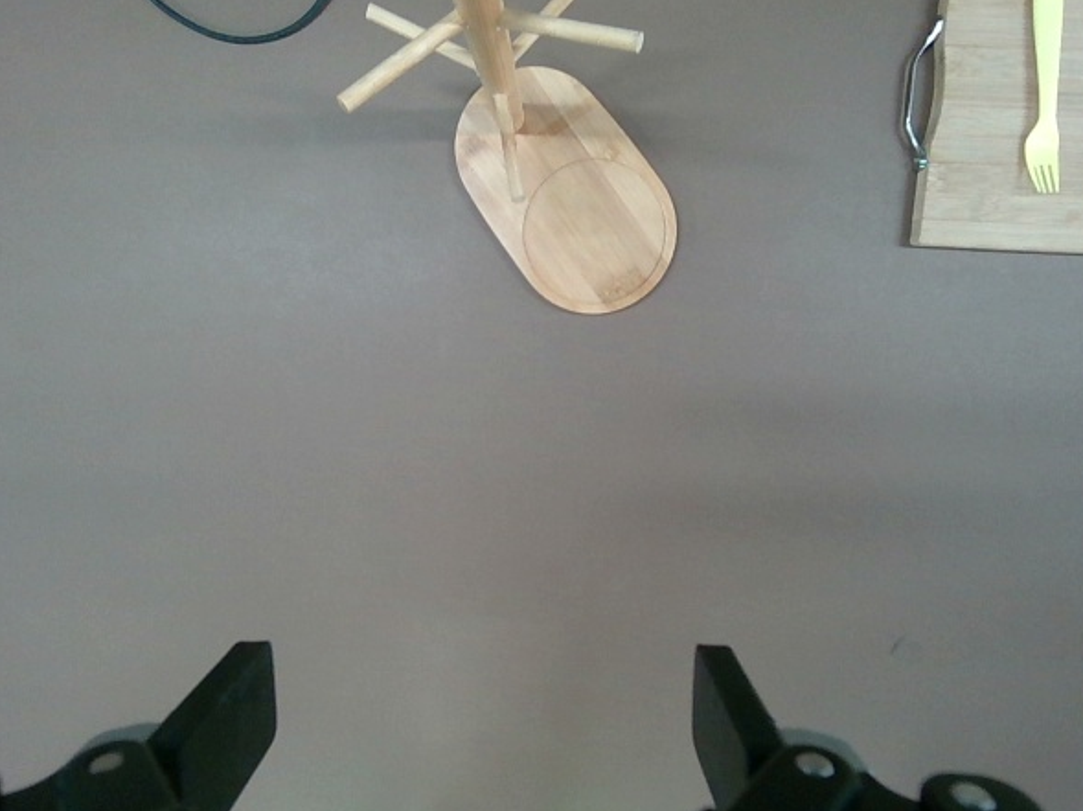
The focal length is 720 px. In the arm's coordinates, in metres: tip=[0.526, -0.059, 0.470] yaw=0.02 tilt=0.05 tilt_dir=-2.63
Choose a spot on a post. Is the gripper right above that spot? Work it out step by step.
Post: at (482, 8)
Going straight down, the gripper lands at: (538, 427)
Offset right in the picture ≈ -0.016 m
Offset up in the picture ≈ 0.241 m
Picture right, in the arm's axes = (cos(yaw), sin(yaw)) = (cos(0.02), sin(0.02)) = (1.000, 0.020)
Picture up, in the arm's axes = (-sin(yaw), cos(yaw)) = (-0.020, 1.000)
Move = offset right × picture right + offset up × picture up = -0.016 × (1.000, 0.020) + 0.241 × (-0.020, 1.000) = (-0.021, 0.241) m
New position = tip + move = (0.526, -0.059) + (-0.021, 0.241) = (0.505, 0.182) m
Length of the move = √((-0.021)² + 0.241²) = 0.242 m
Lined up (within 0.02 m)? 0.242 ≥ 0.02, so no
